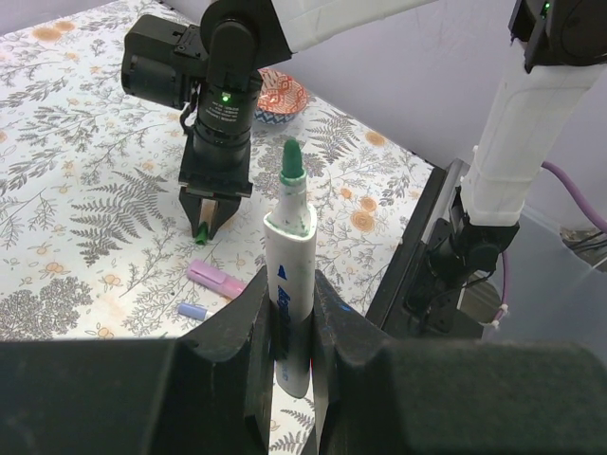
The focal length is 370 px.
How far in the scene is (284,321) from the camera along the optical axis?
108 millimetres

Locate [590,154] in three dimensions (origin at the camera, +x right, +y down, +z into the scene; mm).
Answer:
(498, -129, 622)

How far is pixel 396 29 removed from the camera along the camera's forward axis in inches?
25.08

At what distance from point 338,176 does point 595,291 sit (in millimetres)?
486

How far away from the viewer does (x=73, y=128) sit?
0.514 meters

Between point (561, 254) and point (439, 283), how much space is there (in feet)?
1.015

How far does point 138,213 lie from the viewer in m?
0.465

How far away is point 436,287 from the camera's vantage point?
523mm

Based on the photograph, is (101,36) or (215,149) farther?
(101,36)

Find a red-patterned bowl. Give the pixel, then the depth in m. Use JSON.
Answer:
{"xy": [289, 98], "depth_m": 0.646}

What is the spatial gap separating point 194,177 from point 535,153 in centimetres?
33.8

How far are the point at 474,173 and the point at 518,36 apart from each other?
0.140m

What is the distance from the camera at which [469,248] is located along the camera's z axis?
0.450 meters

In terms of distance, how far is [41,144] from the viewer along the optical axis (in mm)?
483

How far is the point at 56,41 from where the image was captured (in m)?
0.611

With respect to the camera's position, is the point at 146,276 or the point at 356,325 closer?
the point at 356,325

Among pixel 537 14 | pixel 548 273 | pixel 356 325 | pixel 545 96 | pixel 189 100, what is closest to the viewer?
pixel 356 325

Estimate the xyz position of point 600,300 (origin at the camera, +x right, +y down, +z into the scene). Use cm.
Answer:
(51.7, 11.7, 62.3)
